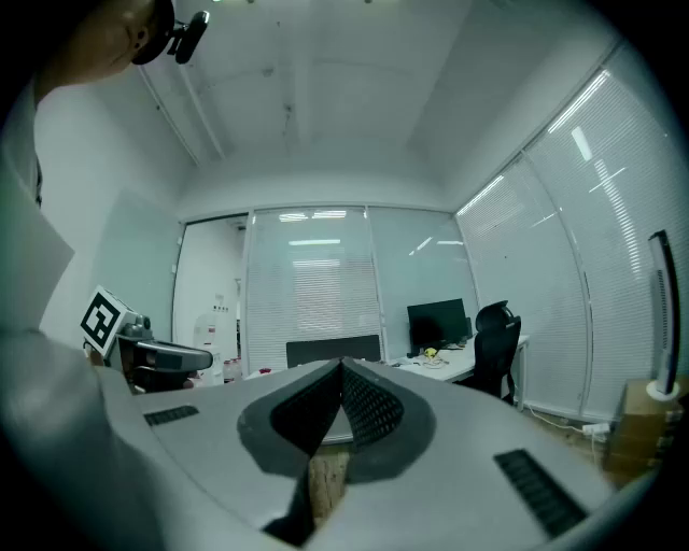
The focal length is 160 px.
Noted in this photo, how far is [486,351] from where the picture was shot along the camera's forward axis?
72.6cm

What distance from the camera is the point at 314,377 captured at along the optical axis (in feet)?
0.271

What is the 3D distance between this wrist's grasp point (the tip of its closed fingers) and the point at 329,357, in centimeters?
130.4

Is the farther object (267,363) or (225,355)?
(225,355)

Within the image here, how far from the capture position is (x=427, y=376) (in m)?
0.846

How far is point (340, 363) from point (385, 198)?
6.677 feet

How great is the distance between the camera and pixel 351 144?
195.7cm

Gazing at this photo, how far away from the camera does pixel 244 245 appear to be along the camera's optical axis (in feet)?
4.676

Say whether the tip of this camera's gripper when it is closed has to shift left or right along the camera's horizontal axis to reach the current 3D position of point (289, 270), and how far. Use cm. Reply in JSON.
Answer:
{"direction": "left", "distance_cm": 50.3}

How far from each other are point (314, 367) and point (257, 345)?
145.2 cm

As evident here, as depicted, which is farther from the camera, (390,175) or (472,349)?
(390,175)

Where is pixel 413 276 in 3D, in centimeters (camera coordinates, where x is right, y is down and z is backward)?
(70.7, -1.8, -158.0)

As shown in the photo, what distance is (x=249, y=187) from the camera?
1603 millimetres

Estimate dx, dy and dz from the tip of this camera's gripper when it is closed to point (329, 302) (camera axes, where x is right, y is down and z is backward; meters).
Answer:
(-0.122, 0.170, -1.316)

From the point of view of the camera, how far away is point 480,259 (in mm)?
1557

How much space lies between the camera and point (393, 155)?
2.066 m

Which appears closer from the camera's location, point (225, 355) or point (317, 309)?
point (317, 309)

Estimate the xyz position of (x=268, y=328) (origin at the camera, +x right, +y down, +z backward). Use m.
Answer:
(-0.654, 0.439, -1.292)

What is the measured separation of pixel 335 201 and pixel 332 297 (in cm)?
103.2

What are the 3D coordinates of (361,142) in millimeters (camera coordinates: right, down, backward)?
(245, -1996, -1984)

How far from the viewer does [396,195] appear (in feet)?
6.031

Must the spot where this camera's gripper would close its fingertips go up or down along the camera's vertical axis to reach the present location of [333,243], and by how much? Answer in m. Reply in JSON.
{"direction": "up", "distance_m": 0.388}

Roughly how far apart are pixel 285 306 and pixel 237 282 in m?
2.373

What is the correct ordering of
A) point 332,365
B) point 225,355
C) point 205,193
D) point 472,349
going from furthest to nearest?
point 225,355
point 205,193
point 472,349
point 332,365

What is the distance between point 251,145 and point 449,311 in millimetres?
3162

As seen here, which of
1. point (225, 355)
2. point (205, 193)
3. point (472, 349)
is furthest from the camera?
point (225, 355)

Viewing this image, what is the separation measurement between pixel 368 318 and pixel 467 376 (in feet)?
2.915
